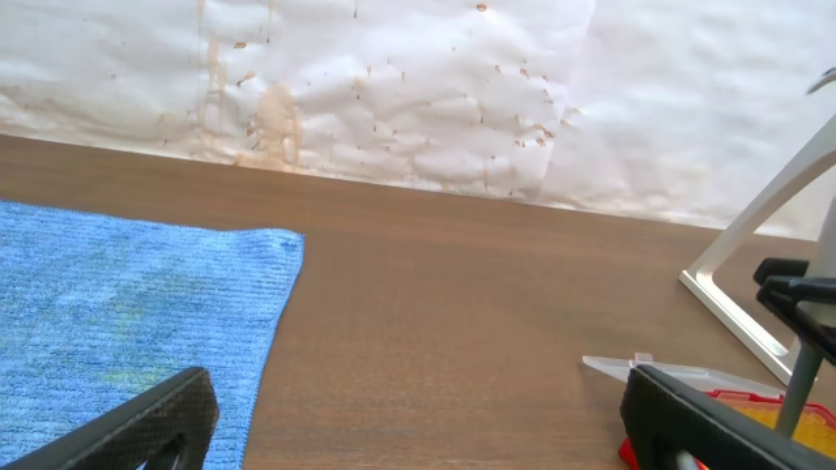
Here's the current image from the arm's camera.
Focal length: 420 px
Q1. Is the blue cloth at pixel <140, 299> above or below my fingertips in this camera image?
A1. Above.

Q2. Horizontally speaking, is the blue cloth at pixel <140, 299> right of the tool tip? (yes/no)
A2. No.

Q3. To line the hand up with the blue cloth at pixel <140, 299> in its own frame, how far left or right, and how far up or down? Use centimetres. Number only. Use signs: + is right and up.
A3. -23.0, -12.3

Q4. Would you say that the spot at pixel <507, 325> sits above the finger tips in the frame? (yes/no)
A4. Yes.

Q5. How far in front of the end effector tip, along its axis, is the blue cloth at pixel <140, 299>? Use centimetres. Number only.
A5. 19.5

